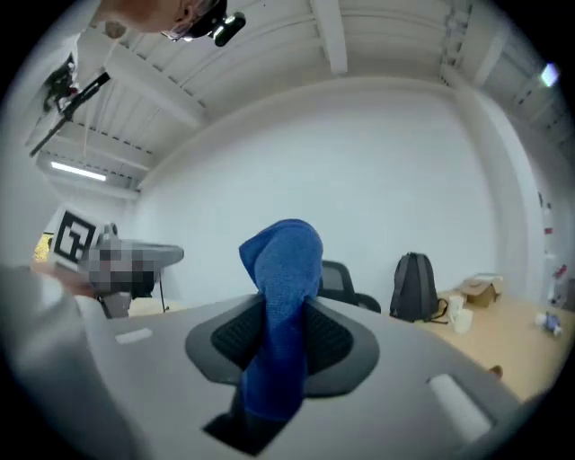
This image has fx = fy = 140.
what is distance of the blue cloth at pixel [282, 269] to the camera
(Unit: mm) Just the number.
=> 97
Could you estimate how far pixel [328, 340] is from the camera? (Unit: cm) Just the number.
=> 6
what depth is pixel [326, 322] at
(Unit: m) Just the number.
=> 0.07
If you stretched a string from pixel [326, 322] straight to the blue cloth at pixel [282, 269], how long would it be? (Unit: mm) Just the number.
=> 46
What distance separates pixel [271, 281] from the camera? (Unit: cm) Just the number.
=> 10
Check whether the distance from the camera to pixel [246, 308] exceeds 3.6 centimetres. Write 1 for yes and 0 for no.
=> 1
